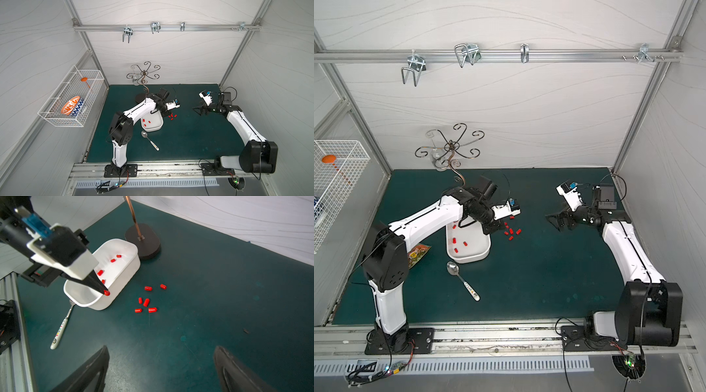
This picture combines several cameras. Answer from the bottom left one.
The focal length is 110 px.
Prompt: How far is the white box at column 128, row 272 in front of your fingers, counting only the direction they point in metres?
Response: 0.30m.

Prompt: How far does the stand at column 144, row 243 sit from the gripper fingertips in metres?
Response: 0.44m.

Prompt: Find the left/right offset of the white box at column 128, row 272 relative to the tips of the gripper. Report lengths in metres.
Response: 0.10m left.

